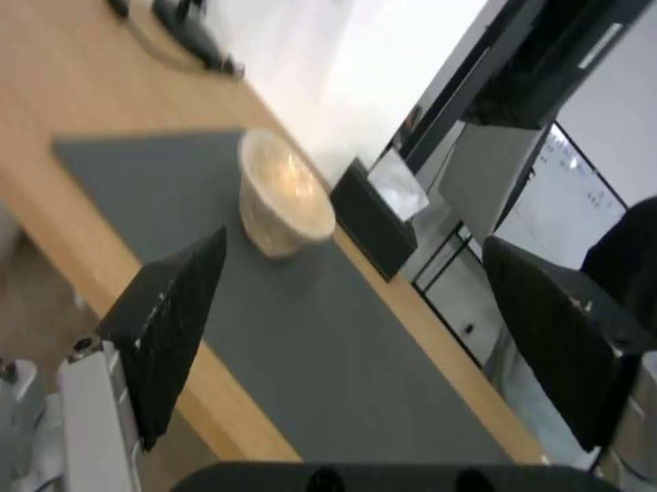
### Which is nearest the camera out of pixel [165, 365] and pixel [649, 128]?
Pixel [165, 365], I think.

### Quick sanity check: pixel [144, 418] more than 0.039m out from the camera? Return a boolean.
true

### How far away from the viewer does pixel [543, 238] sit? Report lengths in meters.
2.48m.

### Tell me the distance between the camera and pixel [449, 167]. Report lengths in meters.
Pixel [449, 167] sits about 2.01m away.

### please estimate depth for pixel [446, 242]
Report lengths in meters.
2.73m or so.

